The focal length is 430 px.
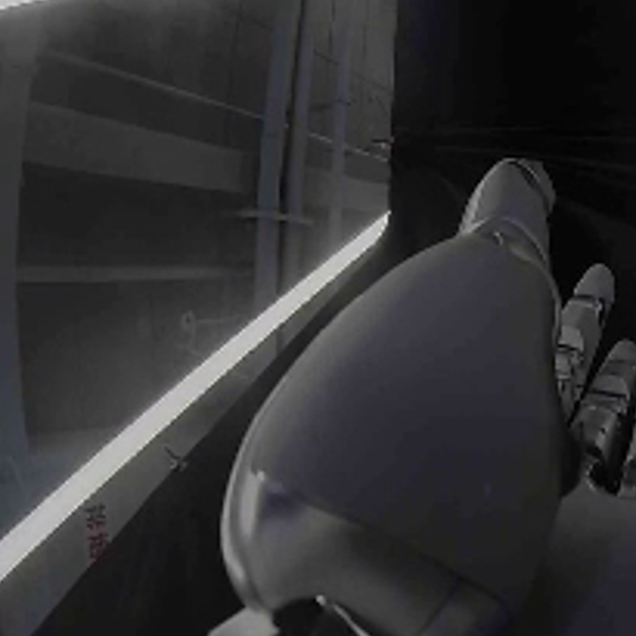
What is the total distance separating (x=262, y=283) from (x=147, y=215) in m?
0.673

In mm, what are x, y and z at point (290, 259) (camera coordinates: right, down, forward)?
(-159, -260, 2445)

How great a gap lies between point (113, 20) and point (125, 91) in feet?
0.962

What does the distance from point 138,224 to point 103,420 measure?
31.15 inches

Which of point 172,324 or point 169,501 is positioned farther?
point 172,324

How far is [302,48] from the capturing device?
2428 millimetres

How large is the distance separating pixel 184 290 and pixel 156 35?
42.19 inches

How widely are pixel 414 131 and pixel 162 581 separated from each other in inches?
50.13

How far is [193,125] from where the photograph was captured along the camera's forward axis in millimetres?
2299

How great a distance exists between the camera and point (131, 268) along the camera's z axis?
2.086 metres

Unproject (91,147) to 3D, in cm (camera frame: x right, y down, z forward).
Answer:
(-109.3, -56.2, 186.2)

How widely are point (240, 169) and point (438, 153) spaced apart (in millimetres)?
1397

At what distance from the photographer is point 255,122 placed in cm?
255.5

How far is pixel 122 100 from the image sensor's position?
2013 millimetres

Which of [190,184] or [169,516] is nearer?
[169,516]

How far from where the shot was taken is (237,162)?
239.8 cm

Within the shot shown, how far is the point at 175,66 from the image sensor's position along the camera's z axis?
2158 millimetres

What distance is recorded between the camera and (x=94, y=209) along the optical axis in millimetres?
1946

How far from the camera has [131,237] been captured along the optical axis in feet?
6.872

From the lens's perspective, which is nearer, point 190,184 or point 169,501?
point 169,501

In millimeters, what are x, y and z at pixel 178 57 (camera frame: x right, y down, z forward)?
(-825, -1068, 2157)
